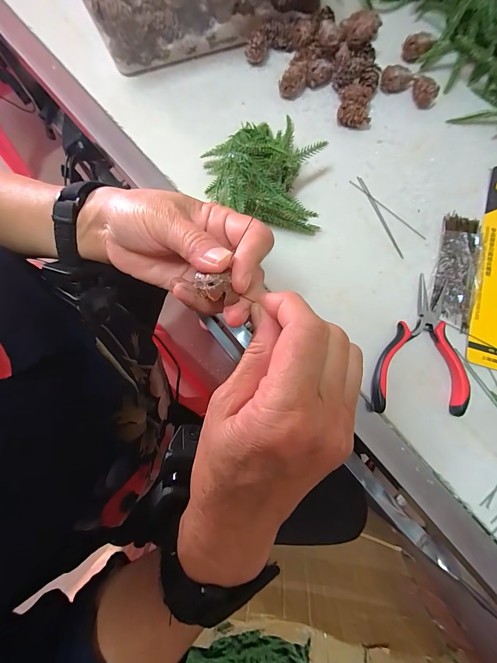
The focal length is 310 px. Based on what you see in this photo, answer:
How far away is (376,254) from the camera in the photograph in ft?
1.034

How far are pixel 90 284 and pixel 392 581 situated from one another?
750 mm

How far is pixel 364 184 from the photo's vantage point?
1.090ft

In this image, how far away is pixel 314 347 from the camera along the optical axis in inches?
5.14

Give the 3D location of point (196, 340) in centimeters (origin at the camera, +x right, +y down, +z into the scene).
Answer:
(-17.9, 3.0, 105.6)

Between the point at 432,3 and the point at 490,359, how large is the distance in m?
0.431

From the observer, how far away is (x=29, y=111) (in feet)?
3.028

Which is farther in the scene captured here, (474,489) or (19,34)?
(19,34)

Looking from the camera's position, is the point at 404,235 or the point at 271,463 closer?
the point at 271,463

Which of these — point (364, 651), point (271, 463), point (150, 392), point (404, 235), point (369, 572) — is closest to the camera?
point (271, 463)

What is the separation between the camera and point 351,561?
2.013ft

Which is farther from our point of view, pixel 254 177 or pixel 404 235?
pixel 404 235

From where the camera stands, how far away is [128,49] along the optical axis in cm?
32.9

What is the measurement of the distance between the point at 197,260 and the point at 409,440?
246 mm

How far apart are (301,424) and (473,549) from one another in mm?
264

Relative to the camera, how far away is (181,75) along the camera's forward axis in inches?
14.12

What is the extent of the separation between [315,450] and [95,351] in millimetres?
225

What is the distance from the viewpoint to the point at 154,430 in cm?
34.8

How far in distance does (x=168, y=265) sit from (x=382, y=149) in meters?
0.285

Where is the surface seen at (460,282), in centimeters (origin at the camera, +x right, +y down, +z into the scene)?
(20.8, -4.8, 30.1)

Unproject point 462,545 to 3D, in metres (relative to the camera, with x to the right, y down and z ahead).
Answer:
(0.181, 0.181, 0.261)

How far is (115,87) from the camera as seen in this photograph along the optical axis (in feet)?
1.144

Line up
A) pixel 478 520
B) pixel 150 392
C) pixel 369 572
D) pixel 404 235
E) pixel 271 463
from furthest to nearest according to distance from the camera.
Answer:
pixel 369 572
pixel 150 392
pixel 404 235
pixel 478 520
pixel 271 463
